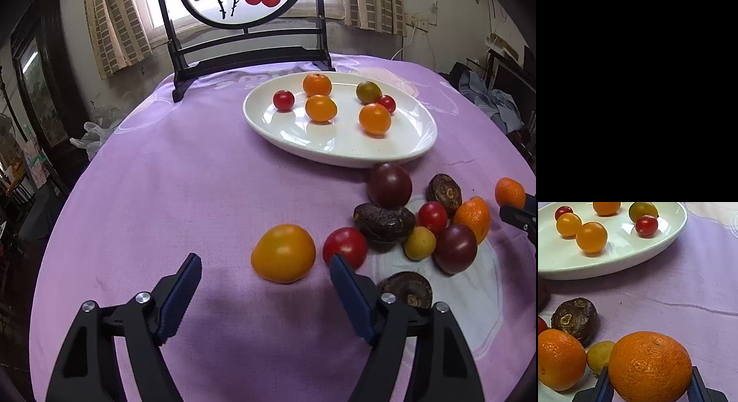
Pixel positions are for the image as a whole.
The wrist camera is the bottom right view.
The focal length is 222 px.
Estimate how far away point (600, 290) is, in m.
0.221
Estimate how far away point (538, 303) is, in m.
0.195
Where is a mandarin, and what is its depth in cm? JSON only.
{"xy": [649, 370], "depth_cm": 10.2}
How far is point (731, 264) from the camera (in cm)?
24.8
